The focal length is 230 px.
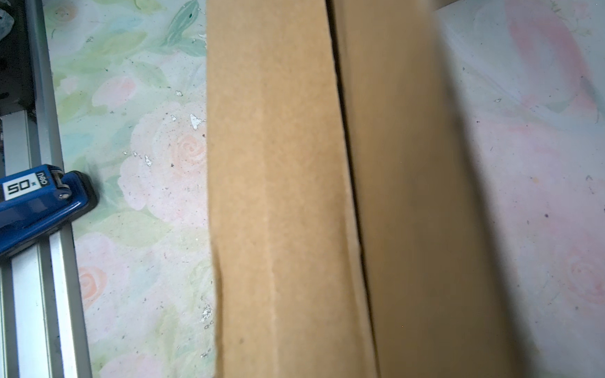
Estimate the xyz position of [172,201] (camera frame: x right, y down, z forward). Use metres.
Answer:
(-0.116, 0.011, 0.209)

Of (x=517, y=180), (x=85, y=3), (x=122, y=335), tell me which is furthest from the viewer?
(x=85, y=3)

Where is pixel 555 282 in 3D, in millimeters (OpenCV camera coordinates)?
(220, 76, 202)

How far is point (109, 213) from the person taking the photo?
0.20 m

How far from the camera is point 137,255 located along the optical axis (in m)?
0.19

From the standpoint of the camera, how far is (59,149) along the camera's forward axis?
0.720 feet

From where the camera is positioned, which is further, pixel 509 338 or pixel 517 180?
pixel 517 180

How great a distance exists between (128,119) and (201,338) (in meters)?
0.20

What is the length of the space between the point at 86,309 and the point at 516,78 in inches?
18.18

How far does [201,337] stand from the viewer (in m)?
0.18

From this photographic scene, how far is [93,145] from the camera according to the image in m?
0.22

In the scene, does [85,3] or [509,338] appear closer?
[509,338]

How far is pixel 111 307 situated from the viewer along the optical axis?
18.2cm

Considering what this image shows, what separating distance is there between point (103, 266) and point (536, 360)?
361 mm

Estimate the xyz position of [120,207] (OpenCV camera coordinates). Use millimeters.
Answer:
(-161, 16, 205)

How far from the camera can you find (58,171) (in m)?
0.19

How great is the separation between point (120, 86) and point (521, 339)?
0.42 meters

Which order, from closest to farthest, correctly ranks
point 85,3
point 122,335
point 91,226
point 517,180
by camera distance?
1. point 122,335
2. point 91,226
3. point 517,180
4. point 85,3

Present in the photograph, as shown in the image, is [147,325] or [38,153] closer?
[147,325]

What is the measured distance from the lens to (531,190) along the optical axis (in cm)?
22.7

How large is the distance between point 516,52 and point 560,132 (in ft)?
0.32

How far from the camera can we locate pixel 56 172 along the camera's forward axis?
0.607 ft

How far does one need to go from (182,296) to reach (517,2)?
1.561 ft
